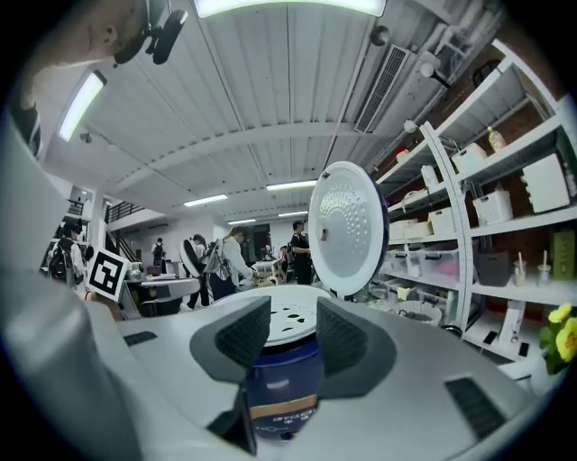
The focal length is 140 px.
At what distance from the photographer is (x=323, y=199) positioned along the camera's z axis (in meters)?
0.332

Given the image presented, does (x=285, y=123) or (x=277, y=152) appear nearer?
(x=285, y=123)

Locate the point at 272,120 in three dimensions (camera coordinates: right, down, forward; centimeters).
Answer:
(-27.1, -156.2, 158.3)

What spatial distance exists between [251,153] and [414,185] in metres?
2.682

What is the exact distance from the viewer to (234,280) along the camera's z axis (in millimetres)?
1407

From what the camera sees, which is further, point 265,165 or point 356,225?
point 265,165

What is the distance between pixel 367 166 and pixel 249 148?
246.0 cm

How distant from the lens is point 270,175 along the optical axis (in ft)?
9.995

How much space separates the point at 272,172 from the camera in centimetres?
292.3

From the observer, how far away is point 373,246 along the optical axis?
0.528ft

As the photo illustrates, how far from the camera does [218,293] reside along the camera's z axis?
4.281 feet

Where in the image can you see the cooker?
[284,387]

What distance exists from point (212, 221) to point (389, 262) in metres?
4.619

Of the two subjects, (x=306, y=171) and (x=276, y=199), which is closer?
(x=306, y=171)

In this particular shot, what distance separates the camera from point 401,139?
149.0 cm

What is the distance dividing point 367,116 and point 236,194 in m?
3.512

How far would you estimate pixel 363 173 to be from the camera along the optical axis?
0.172 metres

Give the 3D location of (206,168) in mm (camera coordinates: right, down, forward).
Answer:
(-1736, -1269, 2337)
